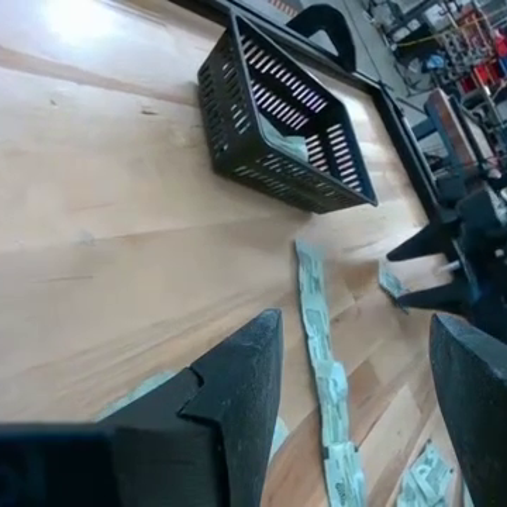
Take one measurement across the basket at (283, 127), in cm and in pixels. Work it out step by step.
True size ≈ 15.7 cm
Edges: (200, 67), (355, 205)
Size in pixels = √((355 − 200)² + (205 − 67)²) = 208 px
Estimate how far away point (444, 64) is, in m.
4.12
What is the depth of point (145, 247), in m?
0.23
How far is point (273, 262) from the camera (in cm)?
32.1
